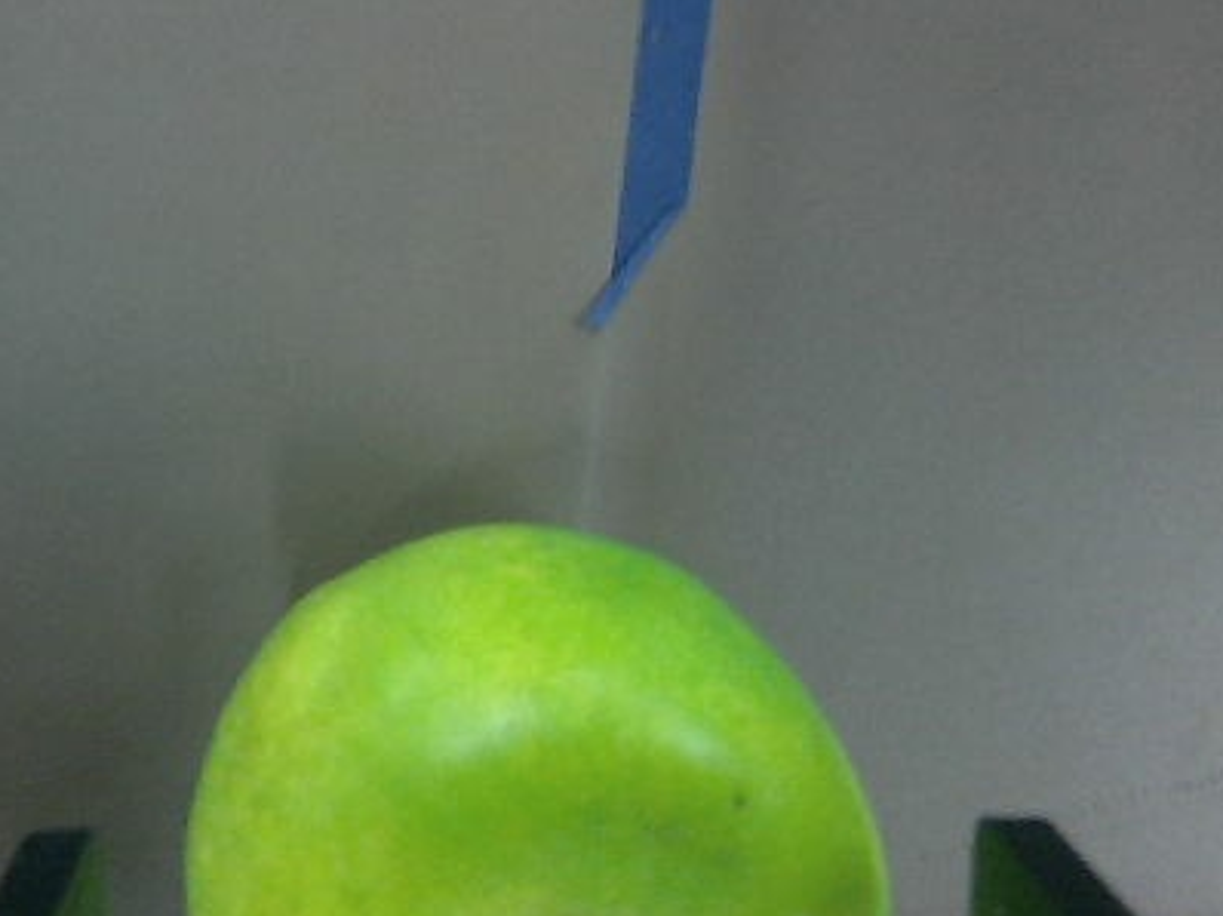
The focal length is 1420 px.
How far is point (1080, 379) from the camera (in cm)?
21.3
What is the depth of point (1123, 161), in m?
0.21
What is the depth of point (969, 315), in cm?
20.9
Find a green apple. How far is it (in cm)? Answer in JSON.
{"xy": [526, 822], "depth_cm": 15.0}
